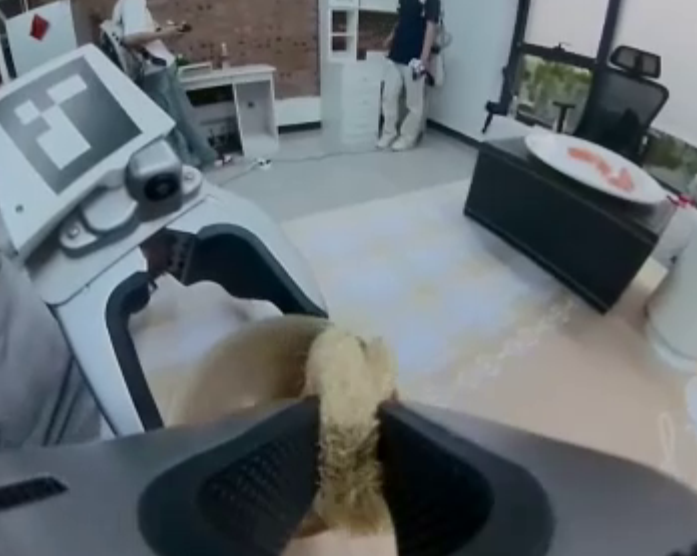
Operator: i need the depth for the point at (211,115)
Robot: 225.4 cm
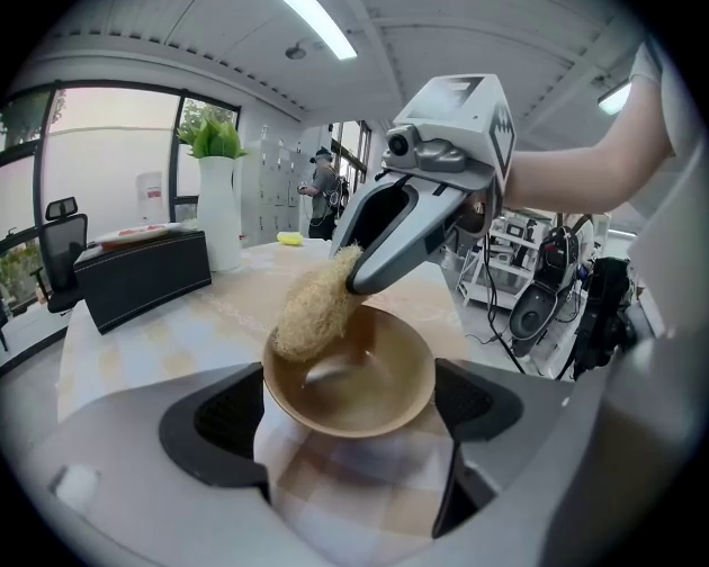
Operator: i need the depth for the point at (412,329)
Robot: 13.4 cm
